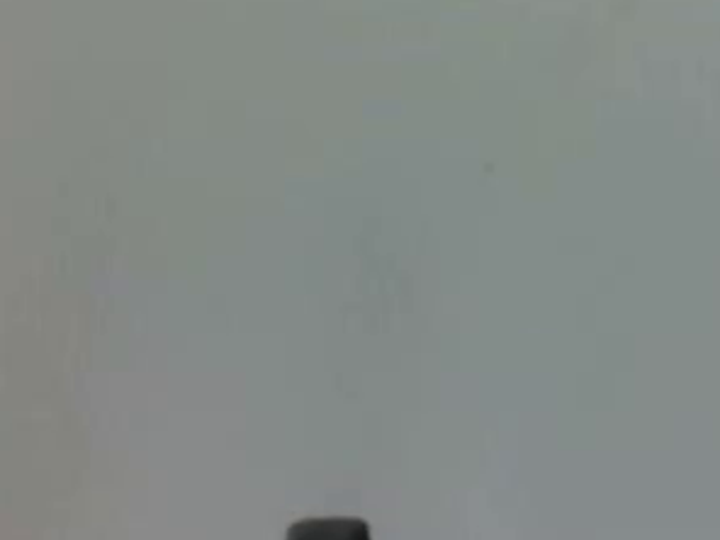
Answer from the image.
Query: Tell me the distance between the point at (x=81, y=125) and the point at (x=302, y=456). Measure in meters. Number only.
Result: 0.130
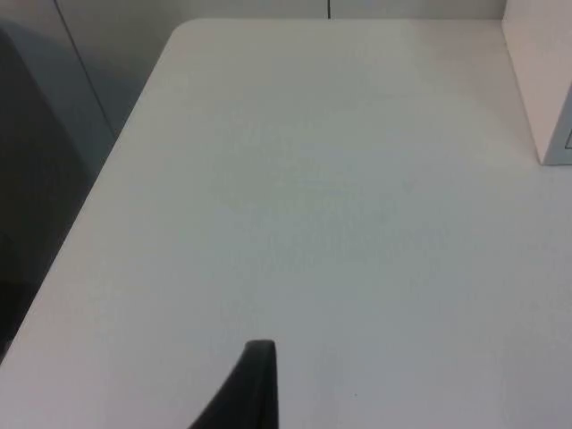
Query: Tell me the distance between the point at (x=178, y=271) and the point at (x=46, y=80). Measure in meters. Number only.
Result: 0.566
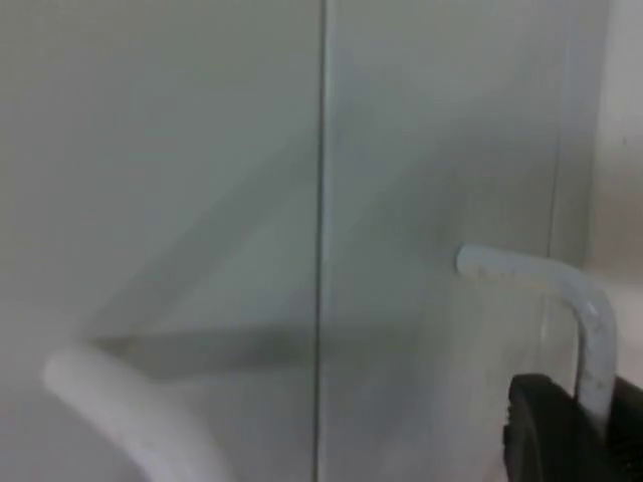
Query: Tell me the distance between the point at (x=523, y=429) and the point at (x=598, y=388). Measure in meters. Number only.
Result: 0.016
